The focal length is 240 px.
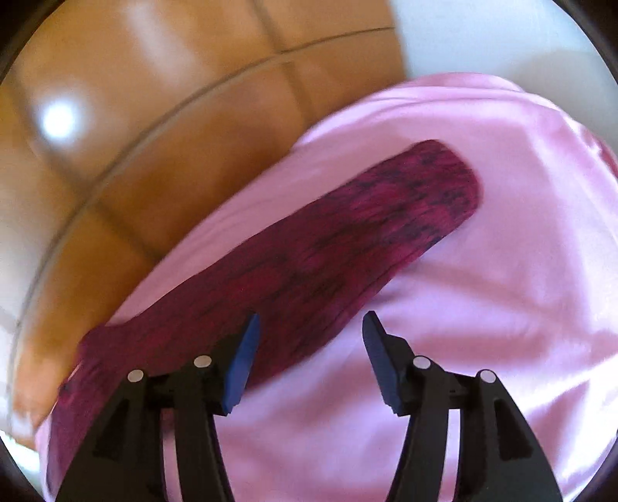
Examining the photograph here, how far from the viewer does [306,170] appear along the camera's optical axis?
29.3cm

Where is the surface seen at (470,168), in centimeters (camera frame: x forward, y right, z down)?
(19.5, 16.6, -9.0)

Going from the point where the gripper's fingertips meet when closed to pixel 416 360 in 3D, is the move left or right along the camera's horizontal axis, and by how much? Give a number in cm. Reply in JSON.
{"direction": "right", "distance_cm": 3.7}

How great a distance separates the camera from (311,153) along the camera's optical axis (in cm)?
31.5

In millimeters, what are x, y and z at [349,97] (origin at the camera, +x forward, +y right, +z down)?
(418, 84, -334)

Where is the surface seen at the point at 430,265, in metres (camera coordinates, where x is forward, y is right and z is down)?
(0.166, 0.092, 0.007)

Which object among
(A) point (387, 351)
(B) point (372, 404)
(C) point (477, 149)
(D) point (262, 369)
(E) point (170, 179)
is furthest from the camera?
(E) point (170, 179)

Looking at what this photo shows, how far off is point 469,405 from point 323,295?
0.422 feet

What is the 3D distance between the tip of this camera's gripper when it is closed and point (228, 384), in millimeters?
65

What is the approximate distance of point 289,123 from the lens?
0.384 meters

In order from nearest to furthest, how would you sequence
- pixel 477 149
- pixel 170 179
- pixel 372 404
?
pixel 372 404
pixel 477 149
pixel 170 179

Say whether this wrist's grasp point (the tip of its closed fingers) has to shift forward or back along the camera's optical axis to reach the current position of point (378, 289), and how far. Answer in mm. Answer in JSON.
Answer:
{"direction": "forward", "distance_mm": 35}

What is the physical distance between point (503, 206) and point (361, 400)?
0.202 metres

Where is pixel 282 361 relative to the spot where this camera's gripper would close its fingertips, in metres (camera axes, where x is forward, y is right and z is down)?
(0.031, -0.021, 0.039)

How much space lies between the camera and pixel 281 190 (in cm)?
28.6

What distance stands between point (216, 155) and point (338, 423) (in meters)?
0.386

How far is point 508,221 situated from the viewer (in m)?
0.155

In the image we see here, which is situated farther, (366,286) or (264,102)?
(264,102)

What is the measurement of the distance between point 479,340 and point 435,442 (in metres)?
0.116

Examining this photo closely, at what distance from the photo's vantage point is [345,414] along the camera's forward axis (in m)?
0.131

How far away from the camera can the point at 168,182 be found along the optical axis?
12.45 inches

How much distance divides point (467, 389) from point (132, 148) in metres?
0.414

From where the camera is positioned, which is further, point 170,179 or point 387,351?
point 170,179

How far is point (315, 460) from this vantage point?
11.6 cm

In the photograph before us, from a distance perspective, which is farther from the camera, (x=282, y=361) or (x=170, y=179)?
(x=170, y=179)

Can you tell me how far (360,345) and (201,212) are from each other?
34.9cm

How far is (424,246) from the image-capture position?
0.167 meters
